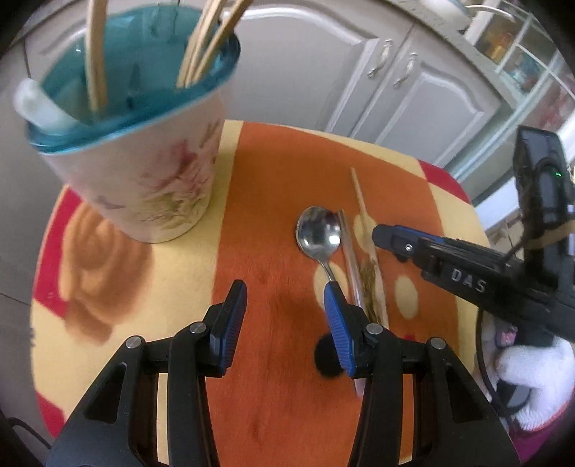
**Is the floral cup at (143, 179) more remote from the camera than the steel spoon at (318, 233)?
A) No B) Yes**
A)

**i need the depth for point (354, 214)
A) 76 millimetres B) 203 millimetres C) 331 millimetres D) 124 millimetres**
B)

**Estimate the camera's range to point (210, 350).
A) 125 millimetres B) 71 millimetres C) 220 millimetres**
B)

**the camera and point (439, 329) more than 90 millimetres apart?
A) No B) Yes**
B)

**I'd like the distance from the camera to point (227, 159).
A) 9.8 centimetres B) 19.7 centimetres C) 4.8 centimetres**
B)

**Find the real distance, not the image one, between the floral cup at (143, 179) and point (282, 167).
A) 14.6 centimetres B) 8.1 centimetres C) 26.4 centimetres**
A)

